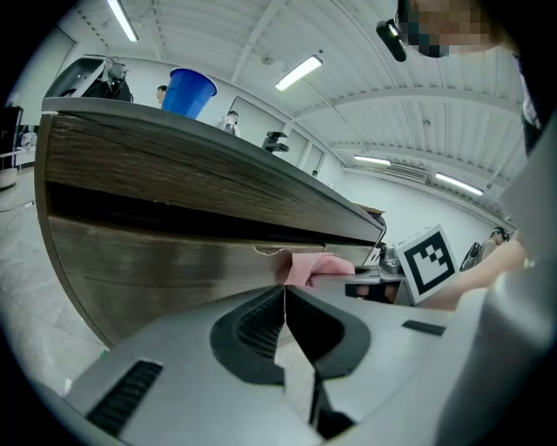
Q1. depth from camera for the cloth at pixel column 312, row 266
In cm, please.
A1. 18.7 cm

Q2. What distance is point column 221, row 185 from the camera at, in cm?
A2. 10.1 cm

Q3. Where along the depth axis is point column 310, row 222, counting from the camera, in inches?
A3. 7.0 in

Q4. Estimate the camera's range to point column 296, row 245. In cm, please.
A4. 19.4 cm

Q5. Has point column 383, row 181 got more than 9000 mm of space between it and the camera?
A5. No

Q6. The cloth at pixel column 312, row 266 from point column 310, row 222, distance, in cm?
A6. 6.7 cm

